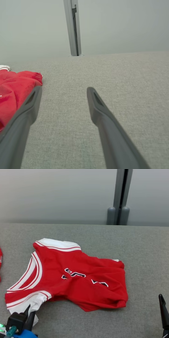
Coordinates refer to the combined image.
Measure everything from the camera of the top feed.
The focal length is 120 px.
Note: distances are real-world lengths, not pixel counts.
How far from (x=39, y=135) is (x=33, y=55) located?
657mm

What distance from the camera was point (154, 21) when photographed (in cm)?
58.1

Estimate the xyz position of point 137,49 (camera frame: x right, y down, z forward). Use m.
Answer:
(0.283, -0.190, 0.667)

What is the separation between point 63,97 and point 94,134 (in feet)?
0.304

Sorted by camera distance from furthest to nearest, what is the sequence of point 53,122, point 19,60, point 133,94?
point 19,60 > point 133,94 > point 53,122

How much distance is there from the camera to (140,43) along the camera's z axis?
2.119 ft

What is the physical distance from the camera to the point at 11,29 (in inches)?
23.90

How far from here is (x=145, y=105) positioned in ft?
0.674

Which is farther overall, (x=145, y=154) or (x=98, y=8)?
(x=98, y=8)

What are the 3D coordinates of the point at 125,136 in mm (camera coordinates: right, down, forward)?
(24, 30, 71)

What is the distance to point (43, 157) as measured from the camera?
0.472 ft

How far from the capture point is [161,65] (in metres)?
0.307

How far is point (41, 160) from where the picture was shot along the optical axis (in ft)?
0.464

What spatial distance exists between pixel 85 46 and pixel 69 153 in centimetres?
60.5

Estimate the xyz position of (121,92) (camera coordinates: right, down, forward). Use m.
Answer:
(0.068, 0.016, 0.230)

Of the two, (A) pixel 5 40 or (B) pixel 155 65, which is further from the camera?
(A) pixel 5 40

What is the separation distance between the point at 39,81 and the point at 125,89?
18.1cm

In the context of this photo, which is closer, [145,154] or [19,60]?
[145,154]

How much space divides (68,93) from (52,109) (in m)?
0.049

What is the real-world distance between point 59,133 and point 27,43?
2.178ft

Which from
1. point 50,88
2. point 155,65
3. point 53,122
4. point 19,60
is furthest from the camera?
point 19,60

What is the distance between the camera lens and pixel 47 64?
0.356 m

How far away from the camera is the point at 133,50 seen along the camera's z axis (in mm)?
671
